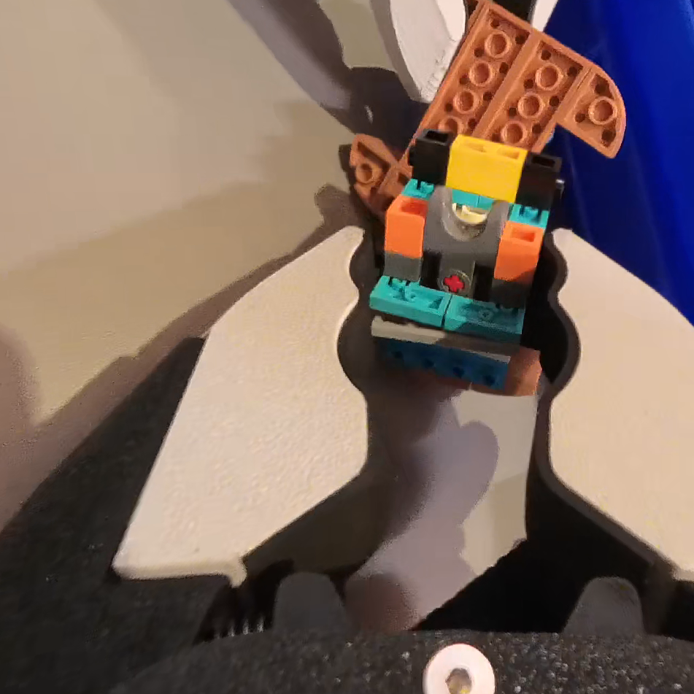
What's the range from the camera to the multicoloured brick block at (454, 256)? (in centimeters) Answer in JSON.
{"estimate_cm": 12.3}
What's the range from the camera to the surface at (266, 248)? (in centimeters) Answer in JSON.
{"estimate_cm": 16.0}
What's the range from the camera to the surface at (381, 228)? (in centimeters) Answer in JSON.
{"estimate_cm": 17.2}
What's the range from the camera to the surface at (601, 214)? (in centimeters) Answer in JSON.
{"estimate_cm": 16.3}
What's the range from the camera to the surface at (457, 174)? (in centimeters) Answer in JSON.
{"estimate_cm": 12.1}
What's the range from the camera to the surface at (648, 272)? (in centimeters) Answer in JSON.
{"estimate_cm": 15.0}
